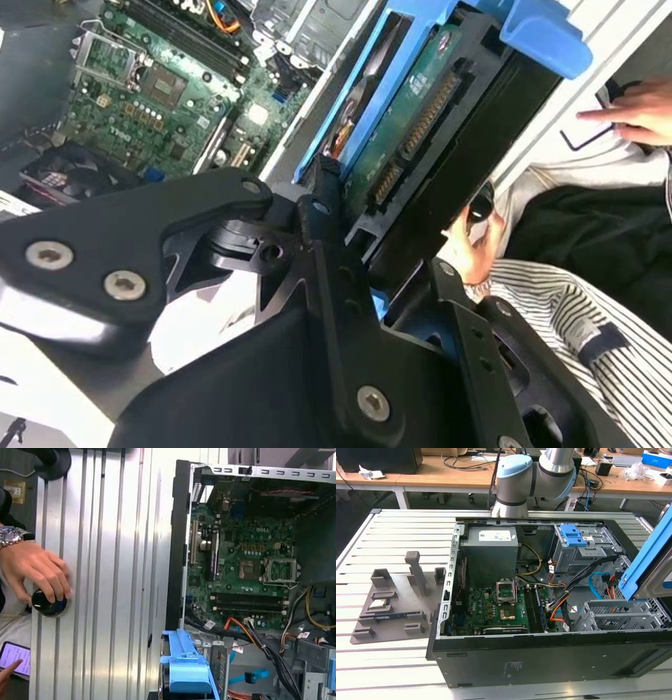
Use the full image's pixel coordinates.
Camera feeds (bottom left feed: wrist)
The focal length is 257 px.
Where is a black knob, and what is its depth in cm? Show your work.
Pixel: (48, 604)
Opposite edges: (32, 599), (63, 609)
Span in the image = √((63 − 32)² + (609 − 599)²) = 33 px
Physical span ≈ 6.2 cm
Distance from the camera = focal length × physical span ÷ span in the image = 257 × 6.2 ÷ 33 = 48.3 cm
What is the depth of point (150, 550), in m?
0.544
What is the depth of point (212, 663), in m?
0.392
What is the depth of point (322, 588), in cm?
53.2
